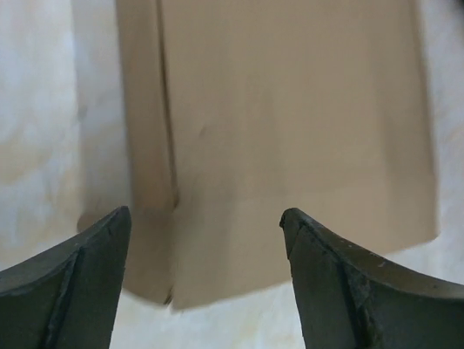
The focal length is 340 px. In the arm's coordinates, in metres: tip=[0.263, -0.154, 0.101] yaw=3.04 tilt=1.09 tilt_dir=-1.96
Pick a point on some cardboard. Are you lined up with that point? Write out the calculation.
Cardboard: at (294, 61)
Spot straight below the gripper: (184, 218)
Error right in the picture ≈ 0.077 m
Error up in the picture ≈ 0.103 m
Picture right, in the arm's axes = (cos(yaw), sin(yaw)) = (cos(3.04), sin(3.04)) = (-0.995, 0.101)
Picture up, in the arm's axes = (-sin(yaw), cos(yaw)) = (-0.101, -0.995)
Move = error right * picture right + error up * picture up = 0.077 * (-0.995, 0.101) + 0.103 * (-0.101, -0.995) = (-0.087, -0.095) m
Target = tip + move = (0.263, -0.154) + (-0.087, -0.095) = (0.176, -0.249) m
Length of the move = sqrt((-0.087)^2 + (-0.095)^2) = 0.129 m
Lined up (within 0.02 m)? 0.129 >= 0.02, so no
